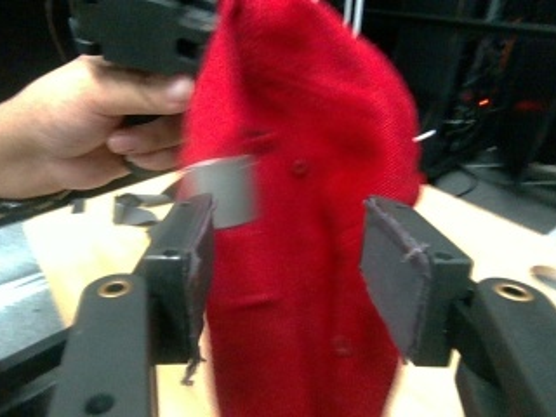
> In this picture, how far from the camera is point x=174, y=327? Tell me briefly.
Depth: 2.9 inches.
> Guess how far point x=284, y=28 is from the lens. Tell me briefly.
Looks like 5.5 inches.
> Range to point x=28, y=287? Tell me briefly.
52.6 inches from the camera.
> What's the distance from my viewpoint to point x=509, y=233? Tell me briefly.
Depth: 22.8 inches.
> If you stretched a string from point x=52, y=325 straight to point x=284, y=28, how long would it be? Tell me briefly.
Estimated: 55.0 inches.
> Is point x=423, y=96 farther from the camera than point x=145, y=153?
yes
